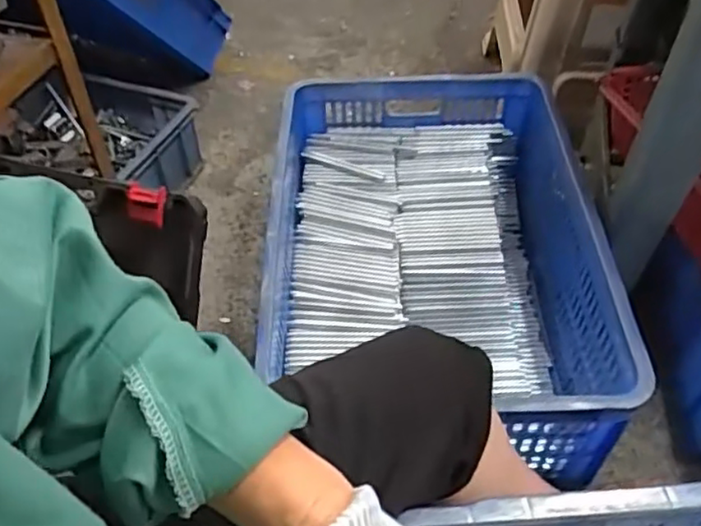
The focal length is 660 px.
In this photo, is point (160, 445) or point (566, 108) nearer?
point (160, 445)

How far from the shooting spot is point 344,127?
1145 mm

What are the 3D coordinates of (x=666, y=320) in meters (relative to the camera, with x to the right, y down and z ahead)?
(0.465, 0.085, 0.980)

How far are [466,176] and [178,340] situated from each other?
2.741 ft

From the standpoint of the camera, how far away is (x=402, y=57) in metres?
1.678

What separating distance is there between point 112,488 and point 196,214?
1.922 ft

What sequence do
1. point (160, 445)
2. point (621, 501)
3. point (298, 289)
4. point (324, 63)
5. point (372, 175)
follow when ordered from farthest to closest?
point (324, 63) > point (372, 175) > point (298, 289) > point (621, 501) > point (160, 445)

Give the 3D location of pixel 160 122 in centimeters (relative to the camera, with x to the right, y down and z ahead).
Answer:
(-37.0, -27.3, 127.7)

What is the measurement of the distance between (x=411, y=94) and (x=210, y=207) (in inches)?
17.35

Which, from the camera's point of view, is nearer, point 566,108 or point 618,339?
point 618,339

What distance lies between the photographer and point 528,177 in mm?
1181

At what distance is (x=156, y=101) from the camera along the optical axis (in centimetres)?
125.7

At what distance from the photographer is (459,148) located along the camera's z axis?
113.3 centimetres

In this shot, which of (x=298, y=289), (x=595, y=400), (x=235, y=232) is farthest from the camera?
(x=235, y=232)

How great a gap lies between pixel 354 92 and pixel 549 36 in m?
0.424

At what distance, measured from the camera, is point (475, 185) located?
1.083 m

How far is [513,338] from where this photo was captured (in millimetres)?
963

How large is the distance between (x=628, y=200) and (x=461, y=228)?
0.254 metres

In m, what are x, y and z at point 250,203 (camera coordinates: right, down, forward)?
(-0.194, -0.115, 1.271)

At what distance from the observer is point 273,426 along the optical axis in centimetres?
31.9

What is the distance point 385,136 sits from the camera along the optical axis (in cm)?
114.0

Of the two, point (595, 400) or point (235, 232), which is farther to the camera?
point (235, 232)

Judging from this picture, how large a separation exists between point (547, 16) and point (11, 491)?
4.175 feet
